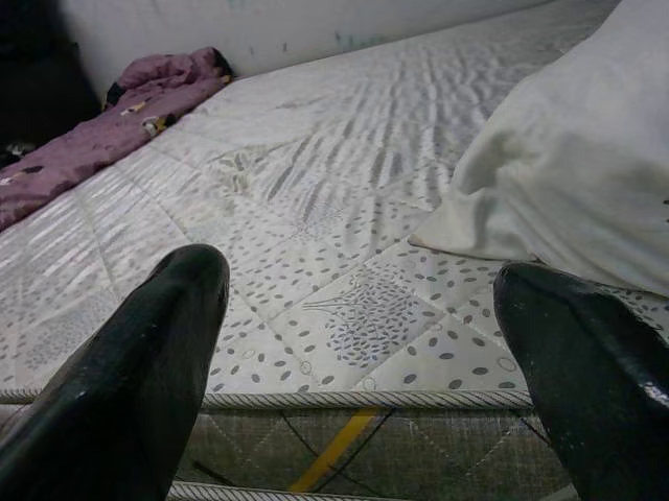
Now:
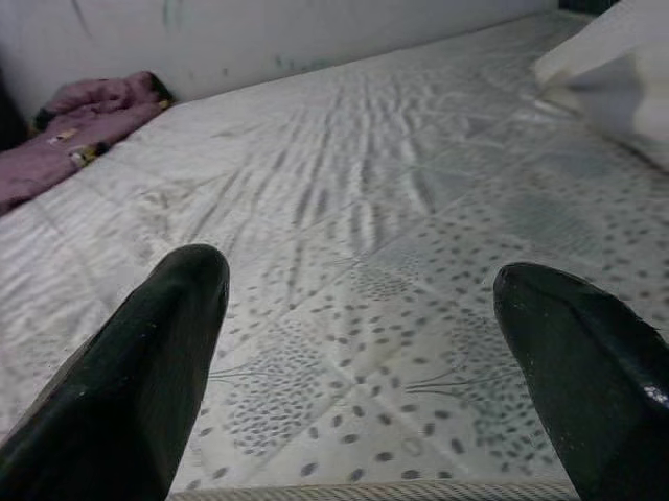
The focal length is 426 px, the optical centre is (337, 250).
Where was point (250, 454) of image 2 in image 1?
[353, 366]
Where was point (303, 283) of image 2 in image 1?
[387, 232]
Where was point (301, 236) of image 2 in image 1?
[379, 193]
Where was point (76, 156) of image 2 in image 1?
[149, 125]
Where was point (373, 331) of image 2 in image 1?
[460, 271]
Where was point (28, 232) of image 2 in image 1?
[115, 191]
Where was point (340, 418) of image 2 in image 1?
[436, 339]
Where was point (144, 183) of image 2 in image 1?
[217, 148]
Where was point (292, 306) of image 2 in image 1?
[378, 250]
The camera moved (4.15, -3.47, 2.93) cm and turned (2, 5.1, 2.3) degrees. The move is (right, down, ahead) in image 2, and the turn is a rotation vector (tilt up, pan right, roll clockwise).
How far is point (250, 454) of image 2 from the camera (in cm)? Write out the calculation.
Same point in image 1: (353, 366)
Lens distortion: small
With the camera's turn undone = (353, 366) rotated by (-2, -5.1, -2.3) degrees = (320, 382)
Shift in y = 382 - 454 = -72 px
Pixels from centre = 382 - 250 = 132 px
Depth = (focal length * move down - pixels from centre * move ahead) / shift = (426 * (-3.47) - 132 * 2.93) / (-72) = (-1478.22 - 386.76) / (-72) = -1864.98 / (-72) = 25.9 cm
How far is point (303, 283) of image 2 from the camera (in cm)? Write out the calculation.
Same point in image 1: (387, 232)
Lens distortion: small
With the camera's turn undone = (387, 232) rotated by (-2, -5.1, -2.3) degrees = (348, 246)
Shift in x = 348 - 303 = 45 px
Pixels from centre = 348 - 337 = 11 px
Depth = (focal length * move right - pixels from centre * move ahead) / shift = (426 * 4.15 - 11 * 2.93) / 45 = (1767.9 - 32.23) / 45 = 1735.67 / 45 = 38.6 cm
